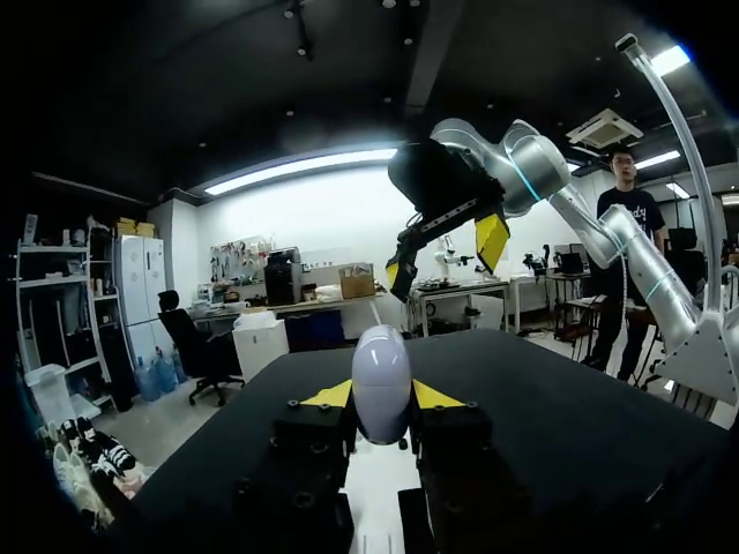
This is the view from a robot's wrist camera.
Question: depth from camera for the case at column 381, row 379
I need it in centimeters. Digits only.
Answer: 8.3

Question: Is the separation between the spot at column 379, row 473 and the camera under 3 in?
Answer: no

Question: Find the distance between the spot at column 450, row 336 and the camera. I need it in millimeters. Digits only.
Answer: 709

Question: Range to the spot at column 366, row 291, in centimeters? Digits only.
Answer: 254.6

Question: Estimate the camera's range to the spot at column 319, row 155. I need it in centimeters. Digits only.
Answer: 256.5

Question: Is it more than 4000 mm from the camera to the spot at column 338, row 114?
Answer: no

